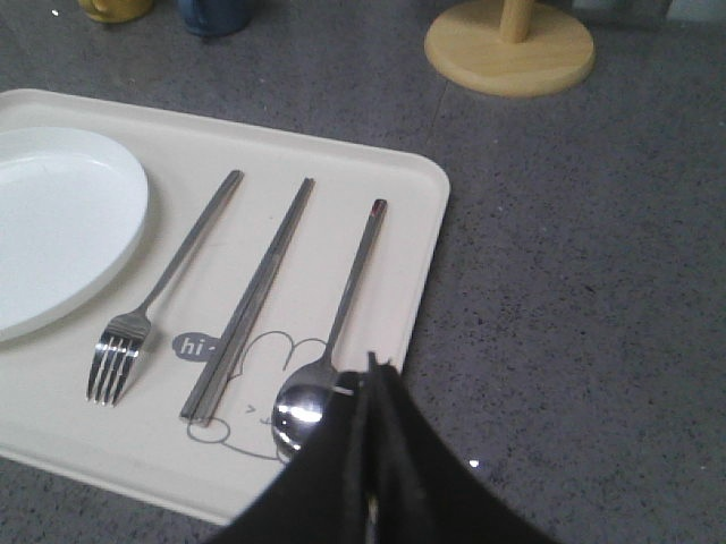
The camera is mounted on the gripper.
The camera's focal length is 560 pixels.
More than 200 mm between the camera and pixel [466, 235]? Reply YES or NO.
YES
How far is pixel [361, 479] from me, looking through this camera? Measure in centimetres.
7.6 cm
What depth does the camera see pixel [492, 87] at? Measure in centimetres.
46.1 cm
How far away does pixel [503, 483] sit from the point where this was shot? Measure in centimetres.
26.1 cm
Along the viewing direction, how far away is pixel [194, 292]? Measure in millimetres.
333 mm
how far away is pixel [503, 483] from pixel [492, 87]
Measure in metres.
0.319 m
